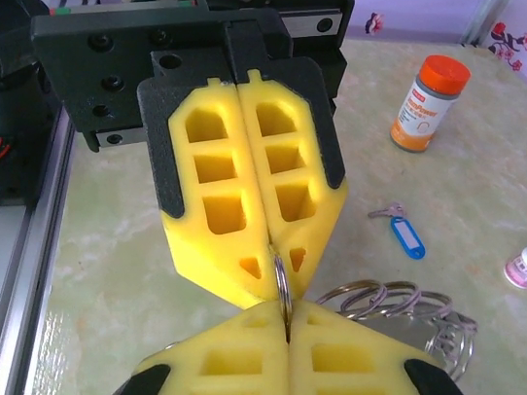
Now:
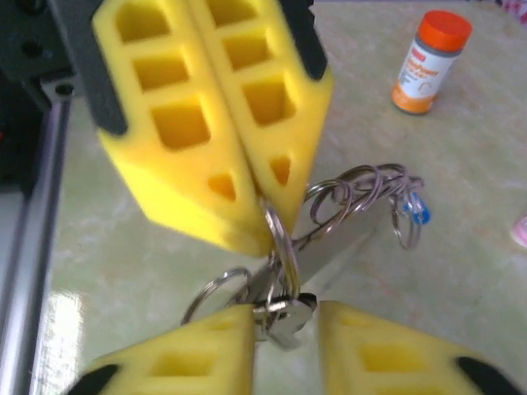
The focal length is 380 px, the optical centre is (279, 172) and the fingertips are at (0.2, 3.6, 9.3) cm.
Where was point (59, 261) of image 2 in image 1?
[58, 277]
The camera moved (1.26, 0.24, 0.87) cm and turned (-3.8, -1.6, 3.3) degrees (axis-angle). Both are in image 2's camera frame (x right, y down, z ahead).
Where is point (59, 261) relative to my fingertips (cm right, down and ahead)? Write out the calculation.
Match in image 1: (58, 277)
Lens distortion: small
Without the rotation = (58, 277) rotated by (3.8, 1.6, -3.3) degrees = (81, 261)
Shift in x = 81 − 59 = 22 px
Pixels from centre = 81 − 279 = -198 px
Depth = (focal length × move right − pixels from centre × move ahead) / shift = (380 × 1.26 − (-198) × 0.87) / 22 = (478.8 − (-172.26)) / 22 = 651.06 / 22 = 29.6 cm
Right of the camera ≈ -17.3 cm
Down from the camera ≈ 7.0 cm
Offset = (right, down, depth) − fingertips = (-17.3, 7.0, 29.6) − (0.2, 3.6, 9.3) = (-17.5, 3.4, 20.3) cm
Between the fingers? no
